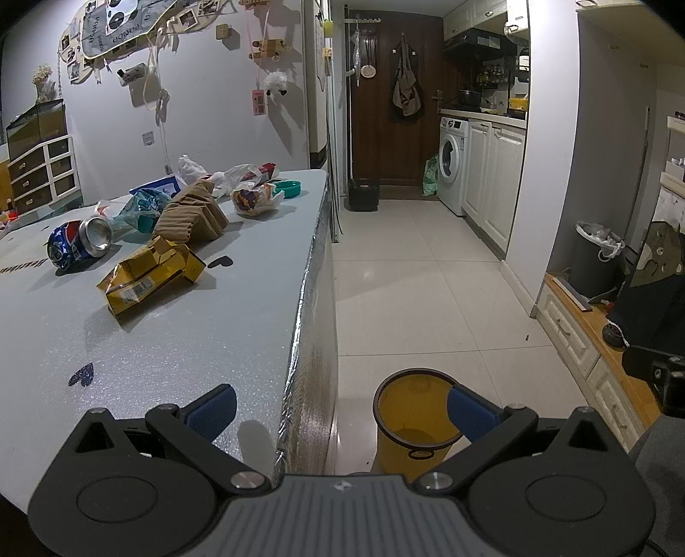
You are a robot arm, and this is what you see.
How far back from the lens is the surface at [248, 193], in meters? 0.380
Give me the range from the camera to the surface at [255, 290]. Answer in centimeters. 25.7
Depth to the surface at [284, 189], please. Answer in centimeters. 46.1
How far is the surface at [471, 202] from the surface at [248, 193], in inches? 87.7
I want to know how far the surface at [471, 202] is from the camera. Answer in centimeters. 218.8
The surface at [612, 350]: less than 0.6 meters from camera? no
